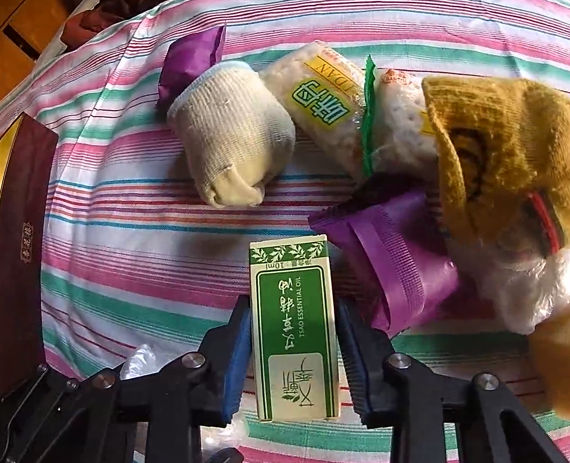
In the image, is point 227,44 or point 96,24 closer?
point 227,44

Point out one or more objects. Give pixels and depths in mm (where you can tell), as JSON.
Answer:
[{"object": "striped cloth", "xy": [115, 224], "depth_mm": 179}, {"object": "purple packet", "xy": [393, 258], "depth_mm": 105}, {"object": "green-and-white essential oil box", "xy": [295, 327], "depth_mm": 103}, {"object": "cream rolled sock", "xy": [231, 136], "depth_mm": 123}, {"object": "maroon gift box", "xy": [15, 253]}]

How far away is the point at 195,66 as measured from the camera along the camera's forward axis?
0.543 ft

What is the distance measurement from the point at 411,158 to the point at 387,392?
0.085 metres

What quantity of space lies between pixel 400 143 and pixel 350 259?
51mm

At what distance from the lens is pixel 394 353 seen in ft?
0.282

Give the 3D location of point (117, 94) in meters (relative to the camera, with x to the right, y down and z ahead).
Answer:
(-0.164, -0.131, 0.238)

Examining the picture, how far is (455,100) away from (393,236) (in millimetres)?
54

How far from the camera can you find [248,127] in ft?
0.405

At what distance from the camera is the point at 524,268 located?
8.4 centimetres

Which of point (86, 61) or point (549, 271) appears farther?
point (86, 61)

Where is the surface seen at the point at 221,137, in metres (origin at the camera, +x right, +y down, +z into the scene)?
(-0.027, -0.040, 0.124)

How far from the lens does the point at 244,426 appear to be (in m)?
0.121

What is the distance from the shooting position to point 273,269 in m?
0.113

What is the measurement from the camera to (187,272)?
0.155 m

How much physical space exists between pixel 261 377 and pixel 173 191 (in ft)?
0.396

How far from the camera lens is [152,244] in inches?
6.53
